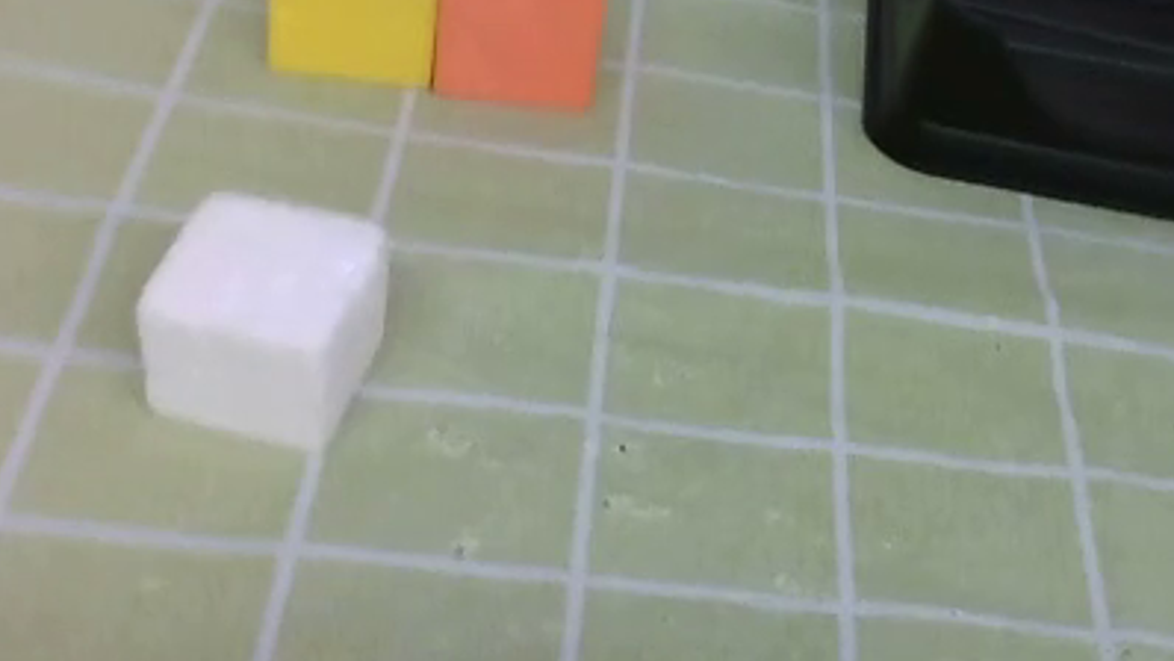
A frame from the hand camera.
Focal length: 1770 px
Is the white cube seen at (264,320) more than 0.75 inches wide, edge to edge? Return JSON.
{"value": true}

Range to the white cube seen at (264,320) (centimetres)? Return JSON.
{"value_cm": 31.4}

